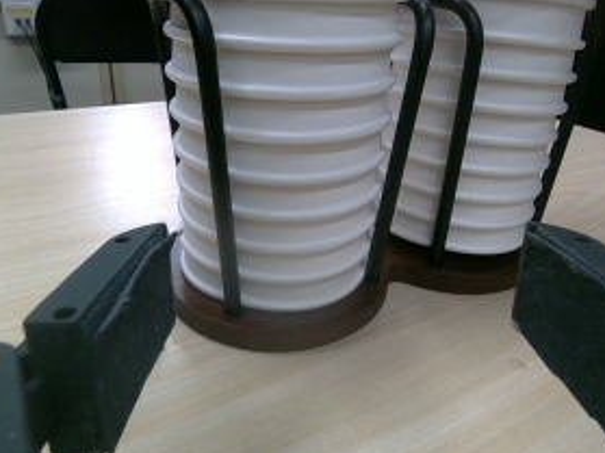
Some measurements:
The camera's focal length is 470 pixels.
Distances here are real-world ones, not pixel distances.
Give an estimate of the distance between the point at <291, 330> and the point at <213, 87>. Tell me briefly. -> About 3.8 inches.
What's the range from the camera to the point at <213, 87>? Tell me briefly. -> The camera is 5.7 inches from the point at <213, 87>.
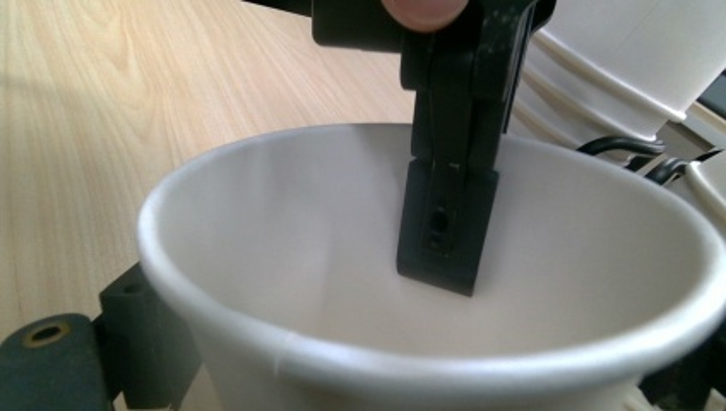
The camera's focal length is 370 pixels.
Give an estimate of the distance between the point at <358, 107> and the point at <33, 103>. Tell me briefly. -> About 9.5 inches.
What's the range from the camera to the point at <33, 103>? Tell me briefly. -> The camera is 8.0 inches from the point at <33, 103>.
